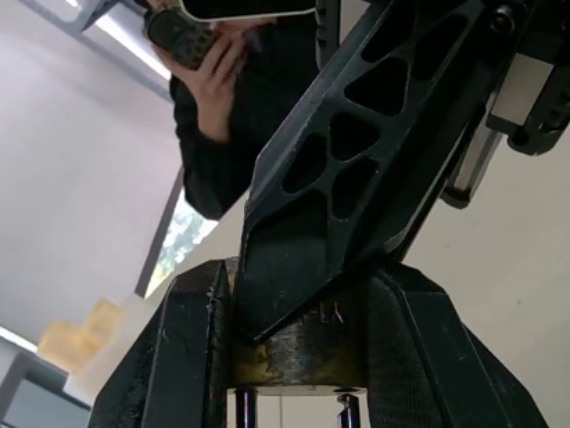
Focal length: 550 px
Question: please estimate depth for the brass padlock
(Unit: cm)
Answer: The depth is 8.7 centimetres.

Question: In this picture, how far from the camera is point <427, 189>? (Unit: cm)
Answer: About 9.5 centimetres.

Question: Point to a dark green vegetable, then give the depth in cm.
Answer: The camera can't see the dark green vegetable from here.

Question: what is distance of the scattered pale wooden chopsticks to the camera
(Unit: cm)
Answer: This photo doesn't show any scattered pale wooden chopsticks.

